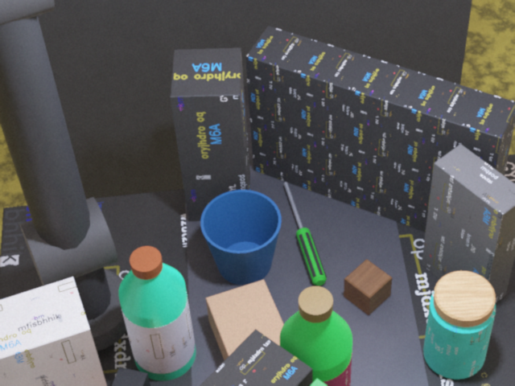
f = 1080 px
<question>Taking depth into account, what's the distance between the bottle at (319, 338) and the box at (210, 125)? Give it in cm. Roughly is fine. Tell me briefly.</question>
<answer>Roughly 29 centimetres.</answer>
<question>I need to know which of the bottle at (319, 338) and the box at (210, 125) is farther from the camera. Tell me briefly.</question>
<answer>the box</answer>
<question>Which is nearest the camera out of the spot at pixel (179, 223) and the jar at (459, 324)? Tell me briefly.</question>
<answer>Should be the jar at (459, 324).</answer>
